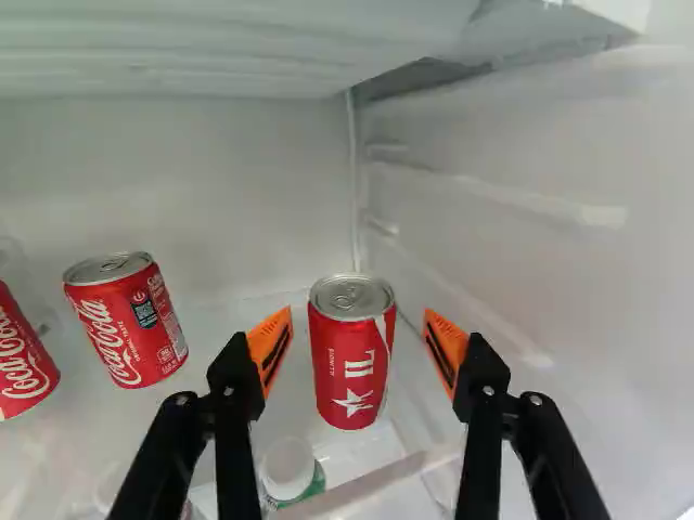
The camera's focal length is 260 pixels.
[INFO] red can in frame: yes
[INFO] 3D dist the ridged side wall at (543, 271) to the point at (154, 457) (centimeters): 19.6
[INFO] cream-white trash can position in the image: not visible
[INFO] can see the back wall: yes
